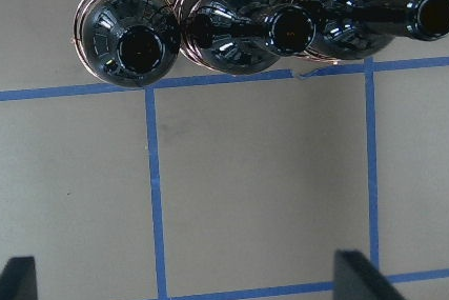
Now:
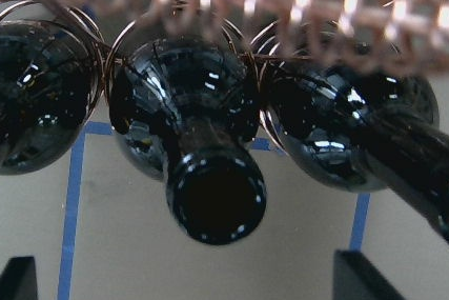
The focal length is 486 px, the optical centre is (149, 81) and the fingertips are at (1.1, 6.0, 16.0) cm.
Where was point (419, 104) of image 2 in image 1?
out of view
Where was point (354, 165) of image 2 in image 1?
[360, 34]
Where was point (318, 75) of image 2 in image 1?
out of view
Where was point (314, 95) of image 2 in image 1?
[322, 2]
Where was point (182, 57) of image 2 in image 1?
out of view
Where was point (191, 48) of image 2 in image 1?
out of view
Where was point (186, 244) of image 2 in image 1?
[244, 160]
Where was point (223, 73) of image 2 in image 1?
out of view
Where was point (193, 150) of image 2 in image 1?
[267, 14]
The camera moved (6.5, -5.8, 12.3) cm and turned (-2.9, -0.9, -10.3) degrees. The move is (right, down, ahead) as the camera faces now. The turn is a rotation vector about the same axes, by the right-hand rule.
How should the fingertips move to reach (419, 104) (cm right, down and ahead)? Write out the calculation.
Match in image 1: out of view, so can't triangulate
Depth ≈ 20.5 cm
Right of the camera = (x - centre x) × depth / focal length = (419 - 149) × 20.5 / 486 = 11.4 cm
Down from the camera = (y - centre y) × depth / focal length = (104 - 81) × 20.5 / 486 = 1.0 cm
Offset = (right, down, depth) - fingertips = (11.4, 1.0, 20.5) - (1.1, 6.0, 16.0) = (10.3, -5.0, 4.5) cm
Would closing now pinch that exact spot? no
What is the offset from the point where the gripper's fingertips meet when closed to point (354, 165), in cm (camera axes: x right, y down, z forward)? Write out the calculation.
Match in image 1: (360, 34)
Lens distortion: small
Corrected for the turn = (360, 34) rotated by (2.9, 0.9, 10.3) degrees = (377, 48)
Disparity in y = 48 - 165 = -117 px
Pixels from centre = 48 - 81 = -33 px
Depth = (focal length × move down - pixels from centre × move ahead) / disparity = (486 × (-5.8) - (-33) × 12.3) / (-117) = (-2818.8 - (-405.9)) / (-117) = -2412.9 / (-117) = 20.6 cm
Right of the camera = (x - centre x) × depth / focal length = (354 - 149) × 20.6 / 486 = 8.7 cm
Down from the camera = (y - centre y) × depth / focal length = (165 - 81) × 20.6 / 486 = 3.6 cm
Offset = (right, down, depth) - fingertips = (8.7, 3.6, 20.6) - (1.1, 6.0, 16.0) = (7.6, -2.4, 4.6) cm
Would closing now pinch that exact spot? no
